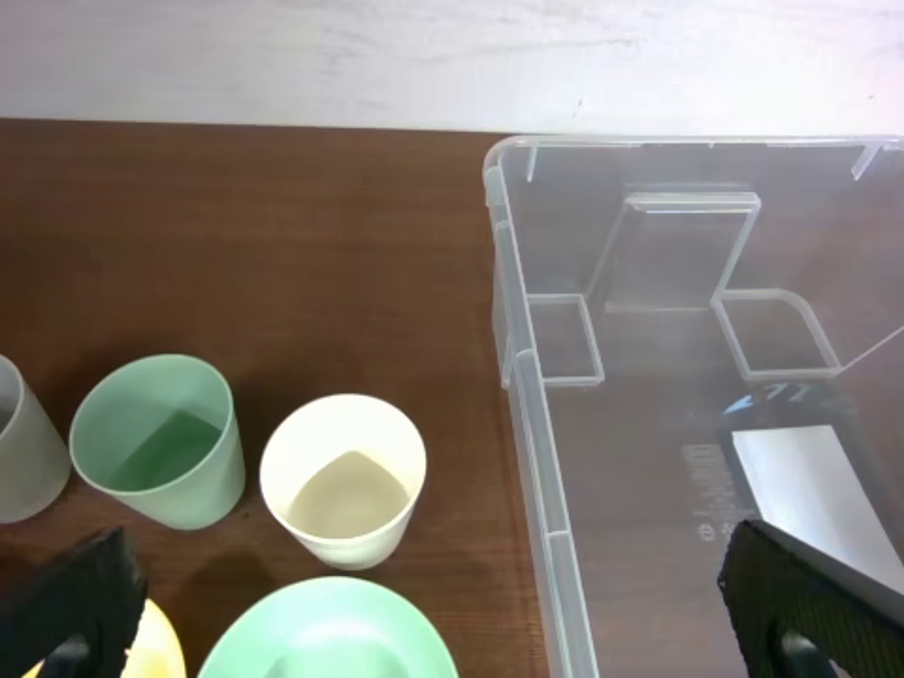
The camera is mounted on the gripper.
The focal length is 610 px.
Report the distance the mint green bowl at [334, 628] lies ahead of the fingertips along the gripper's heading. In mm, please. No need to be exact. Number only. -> 145
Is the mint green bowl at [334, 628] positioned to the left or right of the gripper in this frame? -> left
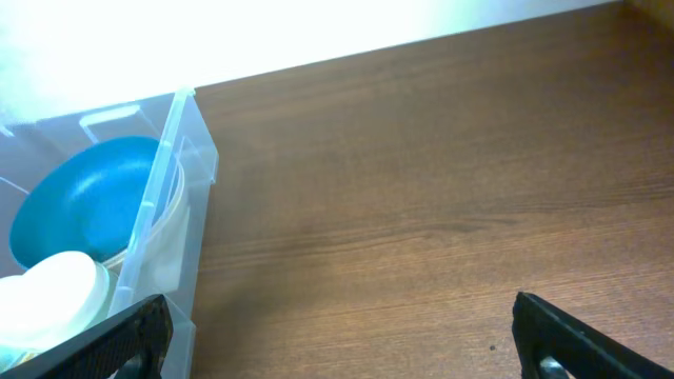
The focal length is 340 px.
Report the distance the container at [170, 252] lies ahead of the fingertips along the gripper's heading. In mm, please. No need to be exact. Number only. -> 261
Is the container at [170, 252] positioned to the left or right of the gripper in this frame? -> left
